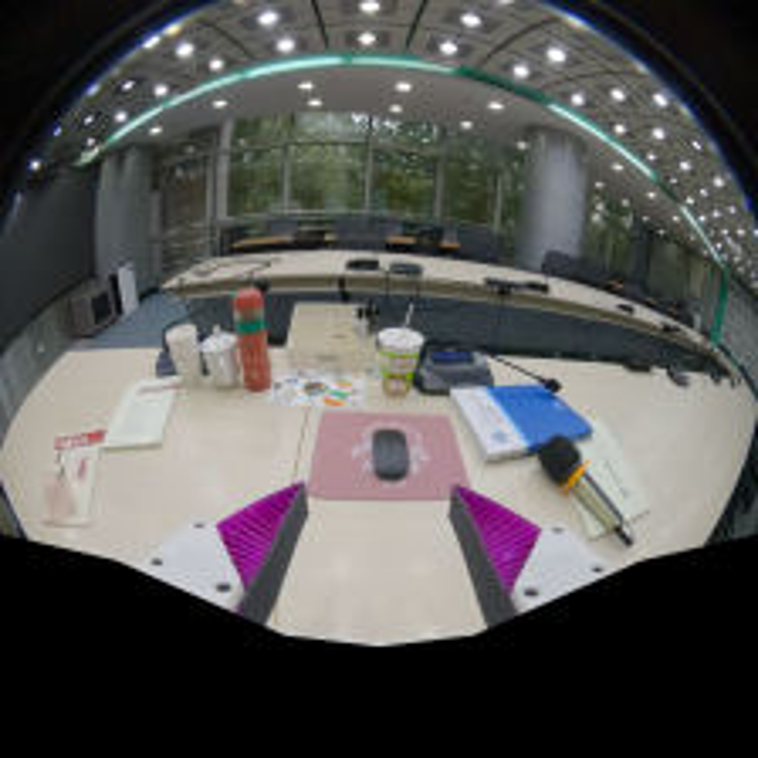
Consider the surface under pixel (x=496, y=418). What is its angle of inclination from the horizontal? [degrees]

2

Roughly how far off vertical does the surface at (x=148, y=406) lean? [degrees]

90

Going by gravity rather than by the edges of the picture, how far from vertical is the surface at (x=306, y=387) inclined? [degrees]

89

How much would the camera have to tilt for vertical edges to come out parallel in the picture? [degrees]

33

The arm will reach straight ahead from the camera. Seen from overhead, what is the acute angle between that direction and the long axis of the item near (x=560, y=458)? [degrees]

42

